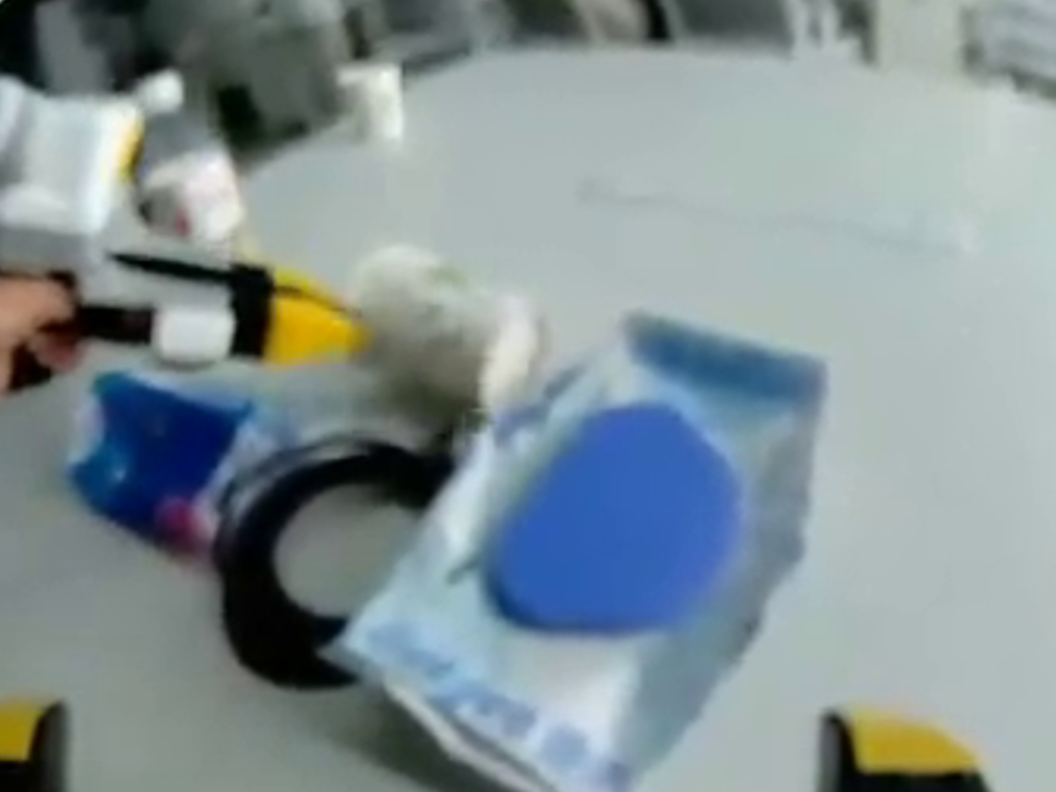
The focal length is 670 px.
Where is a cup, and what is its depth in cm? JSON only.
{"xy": [451, 325], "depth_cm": 29.1}
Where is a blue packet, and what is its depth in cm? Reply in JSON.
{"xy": [152, 460], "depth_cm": 33.0}
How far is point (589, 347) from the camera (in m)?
0.340
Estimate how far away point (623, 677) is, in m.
0.191
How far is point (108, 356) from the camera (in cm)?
46.9
